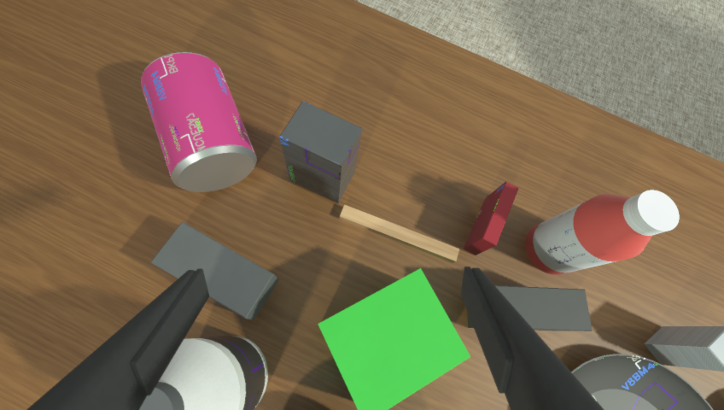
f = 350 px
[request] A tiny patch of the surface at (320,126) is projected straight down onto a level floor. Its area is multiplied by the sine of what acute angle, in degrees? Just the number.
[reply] 90
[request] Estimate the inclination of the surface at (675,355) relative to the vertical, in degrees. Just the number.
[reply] 0
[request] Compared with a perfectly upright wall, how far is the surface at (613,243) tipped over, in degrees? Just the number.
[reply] 29
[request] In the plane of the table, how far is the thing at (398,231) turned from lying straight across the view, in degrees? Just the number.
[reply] 20
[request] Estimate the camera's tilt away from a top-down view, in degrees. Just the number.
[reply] 20
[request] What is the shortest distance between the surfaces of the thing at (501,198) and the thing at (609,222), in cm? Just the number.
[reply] 4
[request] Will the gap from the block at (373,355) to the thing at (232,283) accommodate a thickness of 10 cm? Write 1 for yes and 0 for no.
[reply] 0
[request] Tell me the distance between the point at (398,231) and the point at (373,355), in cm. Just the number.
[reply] 13
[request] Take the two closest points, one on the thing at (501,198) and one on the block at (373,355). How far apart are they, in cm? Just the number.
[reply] 7
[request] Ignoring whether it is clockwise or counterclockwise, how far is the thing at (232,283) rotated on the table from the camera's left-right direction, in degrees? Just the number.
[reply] 28
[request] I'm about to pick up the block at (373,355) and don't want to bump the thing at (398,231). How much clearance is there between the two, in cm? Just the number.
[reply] 3
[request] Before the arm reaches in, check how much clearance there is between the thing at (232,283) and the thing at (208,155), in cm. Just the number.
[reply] 3
